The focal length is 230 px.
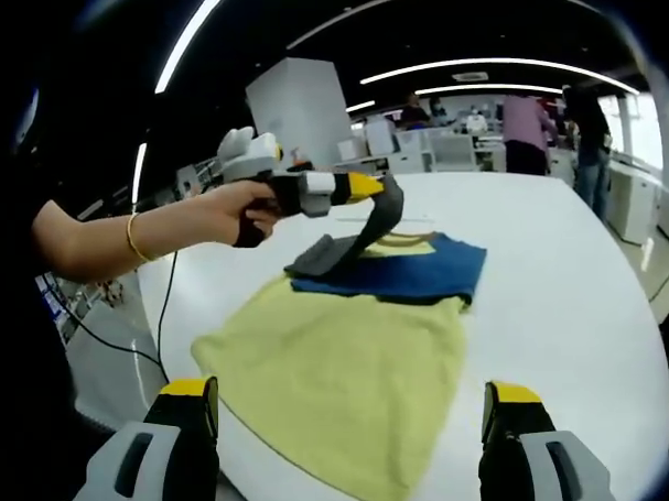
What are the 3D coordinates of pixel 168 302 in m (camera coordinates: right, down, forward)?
(-0.478, 0.132, 0.533)

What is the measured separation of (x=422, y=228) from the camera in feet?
1.574

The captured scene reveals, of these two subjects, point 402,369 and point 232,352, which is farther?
point 232,352

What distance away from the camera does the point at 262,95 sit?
111.75 inches

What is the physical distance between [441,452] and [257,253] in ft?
2.001

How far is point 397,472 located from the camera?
108 millimetres

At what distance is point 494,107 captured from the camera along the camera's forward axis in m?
4.029

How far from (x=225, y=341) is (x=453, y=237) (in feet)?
1.450

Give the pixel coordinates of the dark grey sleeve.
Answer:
(355, 239)

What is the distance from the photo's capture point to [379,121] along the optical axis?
2.311 metres

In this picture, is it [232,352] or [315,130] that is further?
[315,130]

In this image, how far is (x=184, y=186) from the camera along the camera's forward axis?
448.1 cm

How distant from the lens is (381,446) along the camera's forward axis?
0.439 ft

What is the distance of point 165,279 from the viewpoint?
2.419 feet

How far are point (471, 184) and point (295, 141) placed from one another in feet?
8.994

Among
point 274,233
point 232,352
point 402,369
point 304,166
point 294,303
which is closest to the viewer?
point 402,369

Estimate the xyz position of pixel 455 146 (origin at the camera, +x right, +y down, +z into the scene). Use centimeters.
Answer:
(115.6, -104.8, 191.1)

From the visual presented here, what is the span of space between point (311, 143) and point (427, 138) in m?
1.507
